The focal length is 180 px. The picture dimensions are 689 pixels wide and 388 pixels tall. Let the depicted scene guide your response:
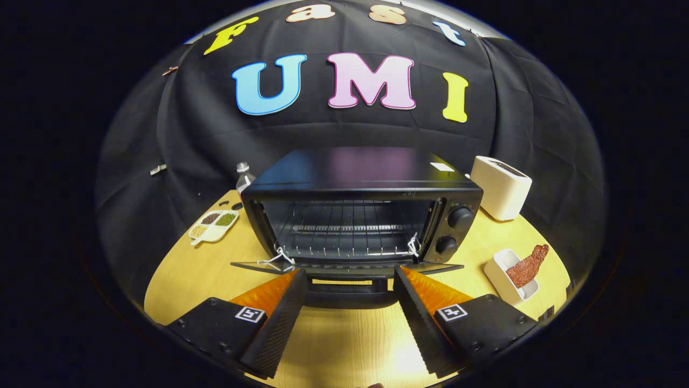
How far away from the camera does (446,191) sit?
0.640 feet

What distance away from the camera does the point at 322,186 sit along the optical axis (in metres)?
0.202

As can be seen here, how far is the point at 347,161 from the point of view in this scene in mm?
280

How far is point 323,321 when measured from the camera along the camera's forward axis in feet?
0.652

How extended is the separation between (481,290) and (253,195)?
411 millimetres

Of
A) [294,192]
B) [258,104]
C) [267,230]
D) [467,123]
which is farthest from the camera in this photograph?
[467,123]

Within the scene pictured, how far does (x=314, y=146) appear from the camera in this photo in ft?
2.234

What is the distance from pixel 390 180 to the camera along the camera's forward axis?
212 mm

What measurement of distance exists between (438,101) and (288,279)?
0.862 m

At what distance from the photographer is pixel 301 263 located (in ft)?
0.905

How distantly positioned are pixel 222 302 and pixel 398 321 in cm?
23.1

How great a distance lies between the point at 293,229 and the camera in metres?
0.338

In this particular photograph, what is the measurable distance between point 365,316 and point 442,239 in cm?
17.8

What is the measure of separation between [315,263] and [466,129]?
0.910 m

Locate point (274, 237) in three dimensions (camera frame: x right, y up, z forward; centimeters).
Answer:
(-12.4, -6.8, 26.8)

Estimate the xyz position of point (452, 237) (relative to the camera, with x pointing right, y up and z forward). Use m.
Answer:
(0.163, -0.066, 0.240)

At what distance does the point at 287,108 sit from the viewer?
57.9 cm

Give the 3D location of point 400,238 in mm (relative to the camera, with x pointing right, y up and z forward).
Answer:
(95, -78, 309)

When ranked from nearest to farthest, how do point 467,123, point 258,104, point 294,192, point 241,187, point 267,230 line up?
point 294,192 → point 267,230 → point 241,187 → point 258,104 → point 467,123

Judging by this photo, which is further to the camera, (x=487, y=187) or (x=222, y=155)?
(x=222, y=155)

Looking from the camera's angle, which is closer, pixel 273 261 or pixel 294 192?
pixel 294 192

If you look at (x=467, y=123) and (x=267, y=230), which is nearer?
(x=267, y=230)

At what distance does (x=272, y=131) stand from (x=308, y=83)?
0.271 m
